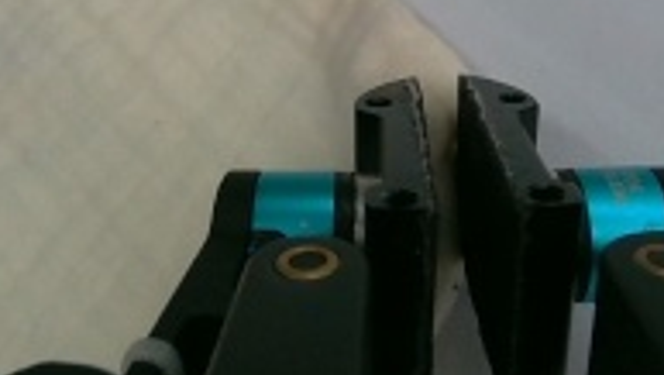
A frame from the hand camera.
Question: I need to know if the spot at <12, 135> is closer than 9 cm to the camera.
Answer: nope

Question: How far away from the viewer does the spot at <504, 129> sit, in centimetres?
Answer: The depth is 8.5 cm.

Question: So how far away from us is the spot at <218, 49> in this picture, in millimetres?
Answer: 131 mm, roughly.

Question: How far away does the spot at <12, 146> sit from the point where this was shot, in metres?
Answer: It's roughly 0.134 m from the lens.

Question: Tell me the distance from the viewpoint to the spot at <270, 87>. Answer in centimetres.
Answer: Roughly 12.6 cm from the viewpoint.

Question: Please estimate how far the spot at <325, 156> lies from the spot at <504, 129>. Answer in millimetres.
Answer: Best guess: 28 mm.

